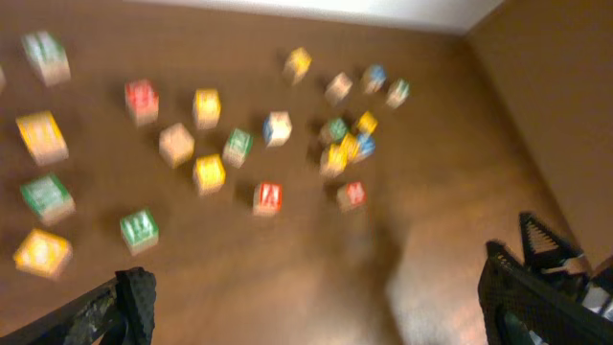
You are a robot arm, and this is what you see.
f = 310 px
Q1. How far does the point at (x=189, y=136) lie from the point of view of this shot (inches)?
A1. 17

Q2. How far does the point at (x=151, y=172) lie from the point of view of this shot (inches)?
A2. 16

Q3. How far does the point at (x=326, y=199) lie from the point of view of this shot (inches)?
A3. 20

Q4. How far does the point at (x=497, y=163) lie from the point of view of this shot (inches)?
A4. 30

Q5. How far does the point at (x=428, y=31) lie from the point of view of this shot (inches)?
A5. 33

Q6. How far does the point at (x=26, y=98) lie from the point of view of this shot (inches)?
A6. 14

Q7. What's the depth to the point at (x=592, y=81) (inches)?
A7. 30

